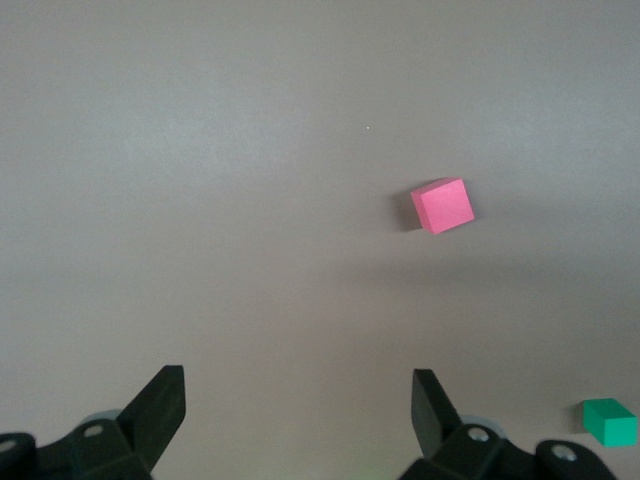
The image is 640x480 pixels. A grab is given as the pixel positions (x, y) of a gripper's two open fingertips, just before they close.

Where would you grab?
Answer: [[426, 233], [456, 176]]

